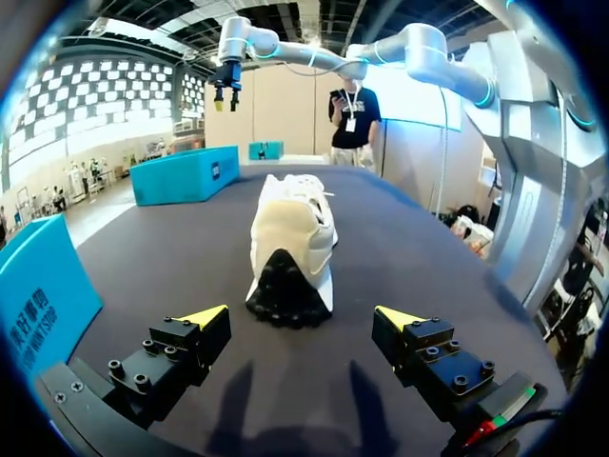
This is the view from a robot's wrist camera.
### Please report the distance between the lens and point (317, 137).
Around 216.1 centimetres

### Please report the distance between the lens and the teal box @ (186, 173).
Around 48.2 centimetres

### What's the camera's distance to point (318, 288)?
Around 18.8 centimetres

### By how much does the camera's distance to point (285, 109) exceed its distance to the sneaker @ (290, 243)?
Around 192.1 centimetres

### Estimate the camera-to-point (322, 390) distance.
Around 12.6 centimetres

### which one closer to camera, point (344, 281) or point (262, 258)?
Point (262, 258)

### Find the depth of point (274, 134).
Around 224.2 centimetres

